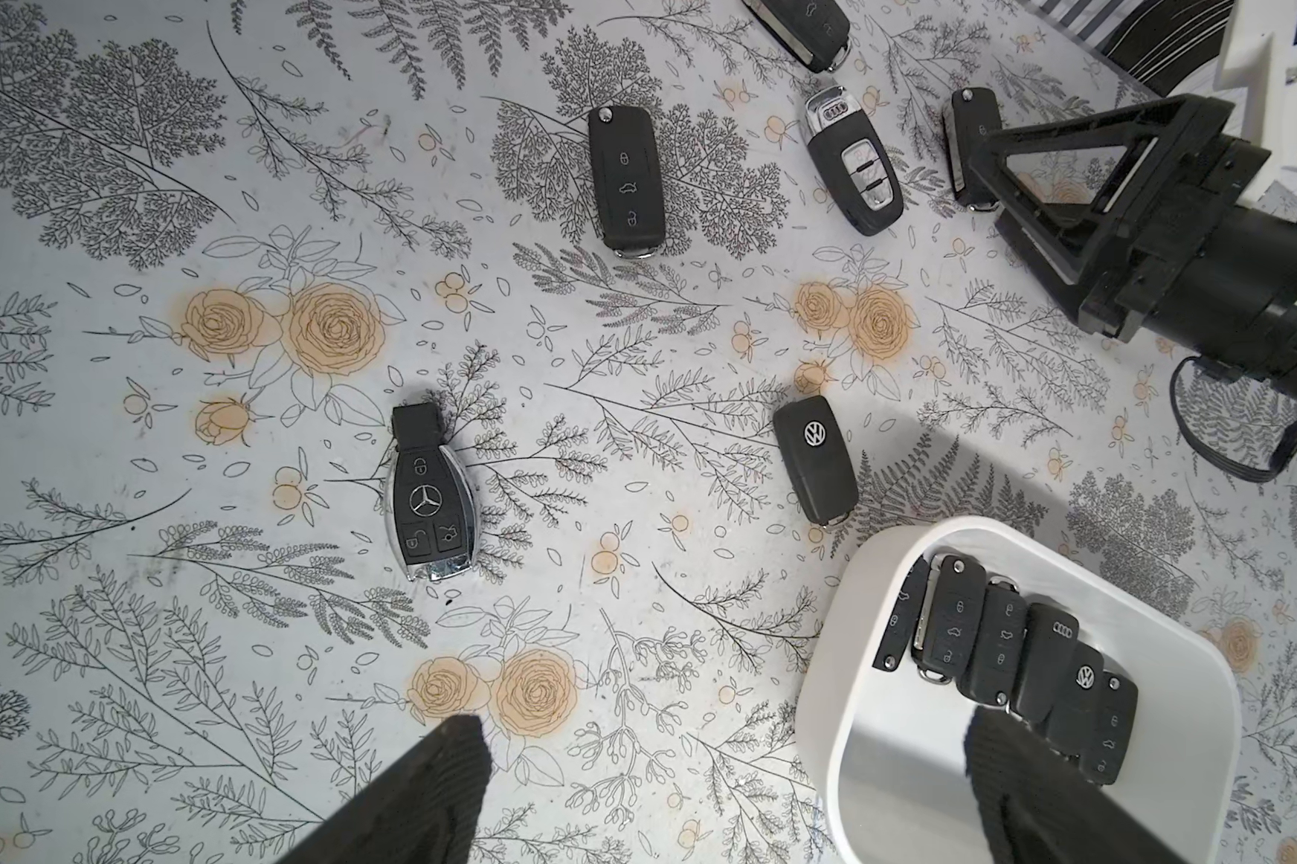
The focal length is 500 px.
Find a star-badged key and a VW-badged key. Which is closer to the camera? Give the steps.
Star-badged key: at (427, 496), depth ~ 22.0 cm
VW-badged key: at (815, 460), depth ~ 27.0 cm
Compare the depths: 22.0 < 27.0
Answer: star-badged key
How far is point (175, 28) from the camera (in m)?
0.214
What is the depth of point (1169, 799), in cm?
29.4
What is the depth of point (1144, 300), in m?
0.213
